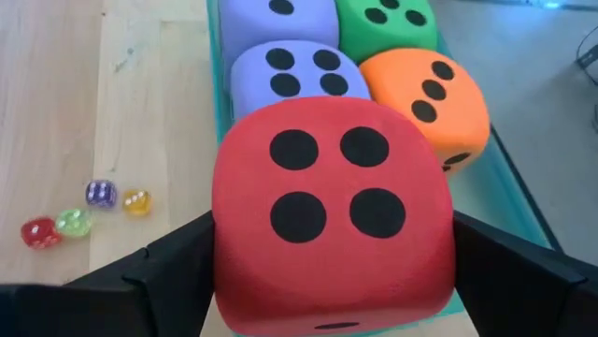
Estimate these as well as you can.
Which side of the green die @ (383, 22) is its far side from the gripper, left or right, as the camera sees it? Right
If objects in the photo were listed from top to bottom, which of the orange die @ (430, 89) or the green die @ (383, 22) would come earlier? The green die
